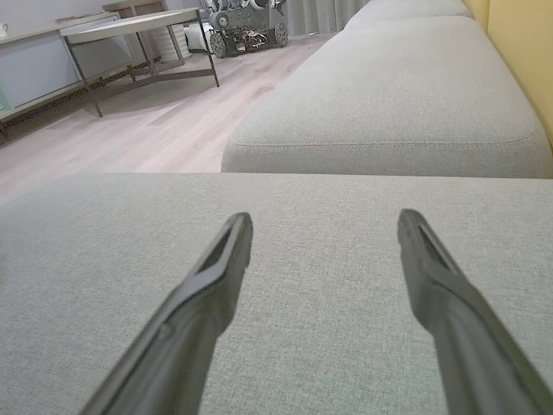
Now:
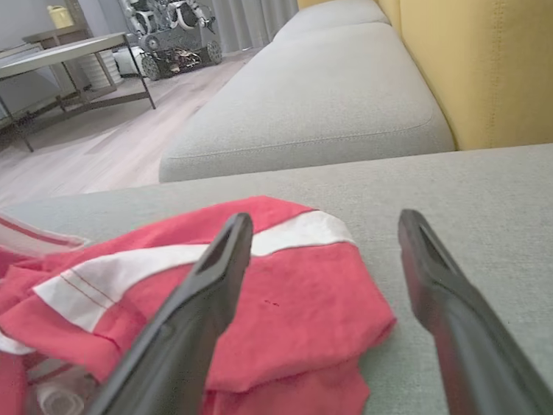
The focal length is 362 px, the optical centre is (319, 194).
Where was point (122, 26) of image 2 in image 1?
[195, 2]
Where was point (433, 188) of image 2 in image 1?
out of view
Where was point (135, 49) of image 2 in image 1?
[206, 25]
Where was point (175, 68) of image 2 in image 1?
[241, 48]
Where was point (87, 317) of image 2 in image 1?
hidden
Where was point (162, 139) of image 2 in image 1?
[223, 118]
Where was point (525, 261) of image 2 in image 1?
out of view
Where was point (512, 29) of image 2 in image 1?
out of view
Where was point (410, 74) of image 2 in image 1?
[505, 78]
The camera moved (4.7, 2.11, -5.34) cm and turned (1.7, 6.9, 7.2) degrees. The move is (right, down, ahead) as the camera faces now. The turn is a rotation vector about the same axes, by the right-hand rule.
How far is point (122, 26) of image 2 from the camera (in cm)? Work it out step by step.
Match in image 1: (195, 2)
Lens distortion: small
Corrected for the turn = (195, 2) rotated by (-1.7, -6.9, -7.2) degrees = (122, 26)
Shift in x = 122 − 122 = 0 px, too small to triangulate
Depth ≈ 370.6 cm
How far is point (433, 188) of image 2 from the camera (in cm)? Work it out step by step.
Match in image 1: out of view, so can't triangulate
Depth ≈ 36.0 cm
